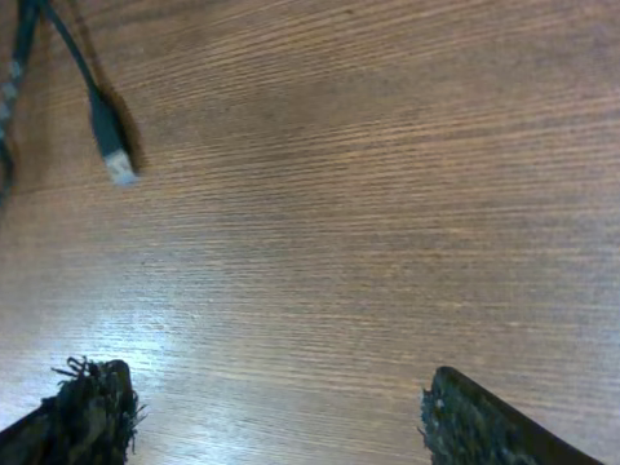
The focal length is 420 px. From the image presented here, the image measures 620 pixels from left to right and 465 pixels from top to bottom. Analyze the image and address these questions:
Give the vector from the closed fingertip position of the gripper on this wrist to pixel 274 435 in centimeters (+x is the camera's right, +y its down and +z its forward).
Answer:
(-1.1, 6.5, 10.8)

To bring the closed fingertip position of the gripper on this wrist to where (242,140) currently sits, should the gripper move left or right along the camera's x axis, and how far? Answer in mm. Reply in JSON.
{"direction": "left", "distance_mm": 25}

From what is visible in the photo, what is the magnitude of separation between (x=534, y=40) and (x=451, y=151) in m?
0.044

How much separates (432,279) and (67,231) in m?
0.199

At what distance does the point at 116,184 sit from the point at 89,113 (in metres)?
0.041

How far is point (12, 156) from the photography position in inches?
9.41

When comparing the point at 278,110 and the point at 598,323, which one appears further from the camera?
the point at 278,110

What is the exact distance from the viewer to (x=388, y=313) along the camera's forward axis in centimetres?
17.6

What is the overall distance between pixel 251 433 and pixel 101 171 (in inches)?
6.19

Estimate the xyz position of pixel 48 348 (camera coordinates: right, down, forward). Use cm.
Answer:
(-16.4, 7.2, 25.1)

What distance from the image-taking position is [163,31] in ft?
0.634

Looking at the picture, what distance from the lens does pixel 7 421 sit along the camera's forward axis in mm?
276

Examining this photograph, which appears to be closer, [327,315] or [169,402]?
[327,315]

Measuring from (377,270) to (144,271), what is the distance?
123 mm

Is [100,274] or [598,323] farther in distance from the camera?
[100,274]

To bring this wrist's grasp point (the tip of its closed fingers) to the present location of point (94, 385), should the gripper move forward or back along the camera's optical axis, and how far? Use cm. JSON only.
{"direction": "back", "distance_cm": 1.9}

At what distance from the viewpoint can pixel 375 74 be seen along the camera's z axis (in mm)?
164

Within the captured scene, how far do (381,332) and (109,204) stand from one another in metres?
0.155

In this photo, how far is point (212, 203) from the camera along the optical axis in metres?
0.197

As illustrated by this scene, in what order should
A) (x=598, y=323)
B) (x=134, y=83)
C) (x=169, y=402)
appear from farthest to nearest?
(x=169, y=402) → (x=134, y=83) → (x=598, y=323)

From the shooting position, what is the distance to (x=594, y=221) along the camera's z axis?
148 millimetres

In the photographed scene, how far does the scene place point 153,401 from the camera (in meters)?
0.227

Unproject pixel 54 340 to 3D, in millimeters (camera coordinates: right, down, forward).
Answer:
(-158, 67, 248)

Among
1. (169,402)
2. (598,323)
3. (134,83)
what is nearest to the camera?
(598,323)

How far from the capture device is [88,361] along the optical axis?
0.240m

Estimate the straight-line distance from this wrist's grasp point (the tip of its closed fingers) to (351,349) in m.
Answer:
0.093

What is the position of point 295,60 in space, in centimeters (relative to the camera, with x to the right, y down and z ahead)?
(-0.6, -7.2, 17.4)
